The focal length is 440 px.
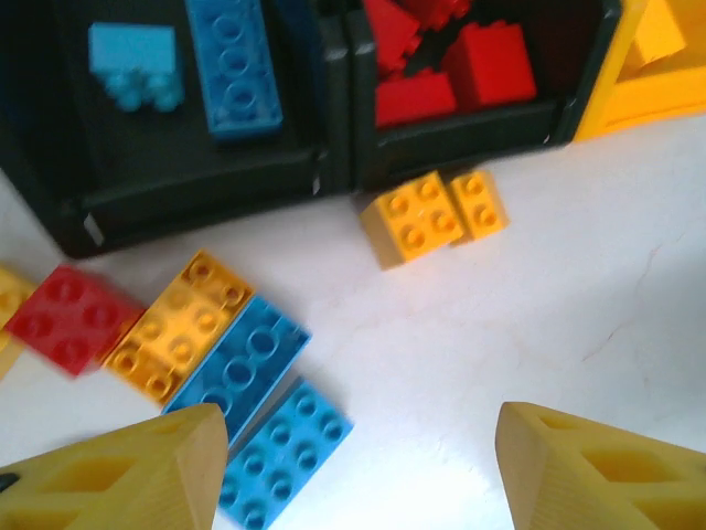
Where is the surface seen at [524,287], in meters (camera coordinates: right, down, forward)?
(0.096, 0.013, 0.243)

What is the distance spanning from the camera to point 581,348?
0.247 meters

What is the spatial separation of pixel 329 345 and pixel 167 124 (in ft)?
0.440

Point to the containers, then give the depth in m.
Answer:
(332,178), 0.187 m

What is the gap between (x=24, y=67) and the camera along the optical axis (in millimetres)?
156

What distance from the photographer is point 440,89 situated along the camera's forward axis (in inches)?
8.14

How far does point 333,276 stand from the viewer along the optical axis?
22.2cm

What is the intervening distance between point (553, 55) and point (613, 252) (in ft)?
0.399

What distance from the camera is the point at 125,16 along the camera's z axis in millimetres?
210

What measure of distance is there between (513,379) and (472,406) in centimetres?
2.8

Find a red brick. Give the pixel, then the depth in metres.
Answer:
(66, 315), 0.161 metres

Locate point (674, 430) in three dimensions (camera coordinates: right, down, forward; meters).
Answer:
(0.190, 0.098, 0.254)

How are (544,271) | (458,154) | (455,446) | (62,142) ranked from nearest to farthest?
1. (62,142)
2. (458,154)
3. (455,446)
4. (544,271)

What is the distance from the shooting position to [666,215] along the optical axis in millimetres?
269

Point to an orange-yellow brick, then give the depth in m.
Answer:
(178,325), 0.186 m

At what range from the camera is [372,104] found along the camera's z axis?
16.9cm

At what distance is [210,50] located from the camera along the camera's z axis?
7.67 inches

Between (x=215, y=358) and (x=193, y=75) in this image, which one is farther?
(x=193, y=75)

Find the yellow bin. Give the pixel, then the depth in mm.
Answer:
(651, 105), 231 mm

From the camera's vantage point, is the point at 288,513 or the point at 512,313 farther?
the point at 512,313

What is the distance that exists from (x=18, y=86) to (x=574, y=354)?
28.3 cm
